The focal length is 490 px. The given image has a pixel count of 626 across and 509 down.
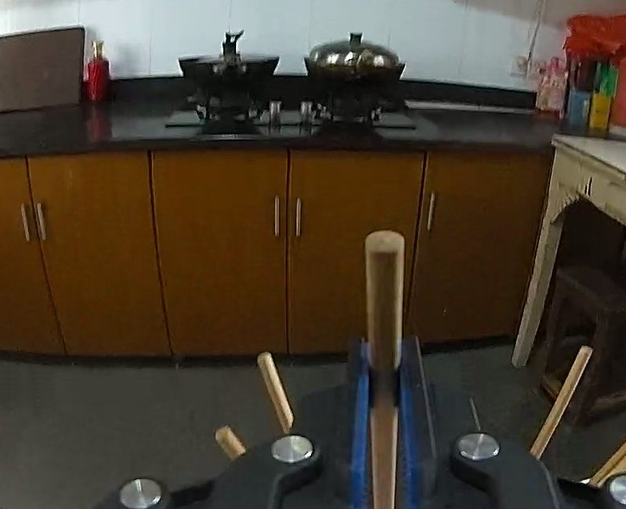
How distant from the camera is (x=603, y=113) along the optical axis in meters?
1.592

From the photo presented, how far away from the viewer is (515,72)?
174.8cm

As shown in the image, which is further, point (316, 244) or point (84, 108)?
point (84, 108)

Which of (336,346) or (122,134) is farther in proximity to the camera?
(336,346)

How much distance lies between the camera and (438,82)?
68.74 inches

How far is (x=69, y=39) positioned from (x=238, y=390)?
1355mm

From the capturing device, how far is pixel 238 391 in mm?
1453

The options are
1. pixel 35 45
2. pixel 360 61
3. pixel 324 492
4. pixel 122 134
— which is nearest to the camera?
pixel 324 492

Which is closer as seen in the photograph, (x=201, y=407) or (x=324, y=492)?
(x=324, y=492)

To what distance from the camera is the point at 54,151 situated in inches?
46.41

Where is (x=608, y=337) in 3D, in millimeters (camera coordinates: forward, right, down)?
(1075, 744, 223)

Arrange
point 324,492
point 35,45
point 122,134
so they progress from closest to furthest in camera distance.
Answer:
point 324,492 → point 122,134 → point 35,45

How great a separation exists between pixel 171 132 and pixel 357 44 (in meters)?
0.601

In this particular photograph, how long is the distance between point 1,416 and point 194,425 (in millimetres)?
637

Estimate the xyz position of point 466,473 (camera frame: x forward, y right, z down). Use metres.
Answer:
(0.074, 0.025, 0.037)

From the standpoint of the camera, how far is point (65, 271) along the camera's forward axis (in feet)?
4.384

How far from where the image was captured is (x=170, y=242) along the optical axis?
1.333 metres

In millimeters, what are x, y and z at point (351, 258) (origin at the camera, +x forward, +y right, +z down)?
(1415, 110, 13)

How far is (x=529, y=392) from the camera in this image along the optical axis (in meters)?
1.406

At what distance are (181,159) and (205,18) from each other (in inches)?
26.78

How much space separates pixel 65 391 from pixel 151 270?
51.0cm

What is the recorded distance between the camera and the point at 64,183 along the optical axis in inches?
48.05

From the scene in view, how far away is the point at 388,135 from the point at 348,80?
0.806 feet
